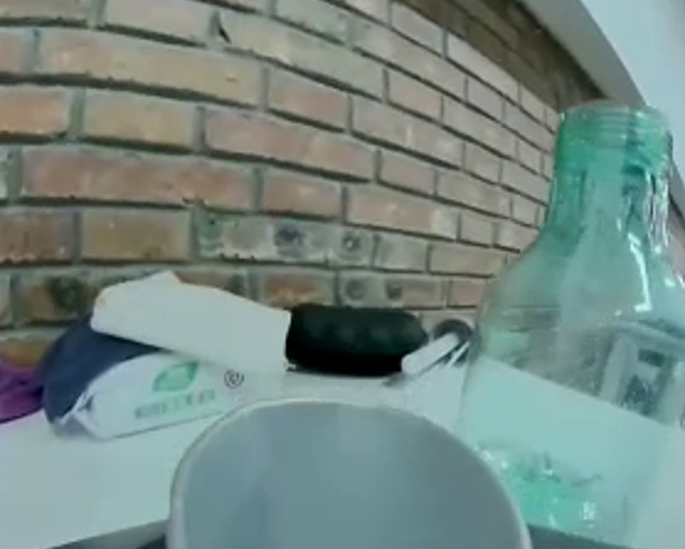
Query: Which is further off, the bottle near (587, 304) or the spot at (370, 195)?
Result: the spot at (370, 195)
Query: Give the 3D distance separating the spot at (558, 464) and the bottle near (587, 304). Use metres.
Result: ~0.083 m
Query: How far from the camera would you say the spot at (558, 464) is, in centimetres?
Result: ~16.1 cm
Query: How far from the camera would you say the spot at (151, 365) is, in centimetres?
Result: ~24.2 cm
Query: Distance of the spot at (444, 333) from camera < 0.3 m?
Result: no
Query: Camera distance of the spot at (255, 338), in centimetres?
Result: ~30.2 cm
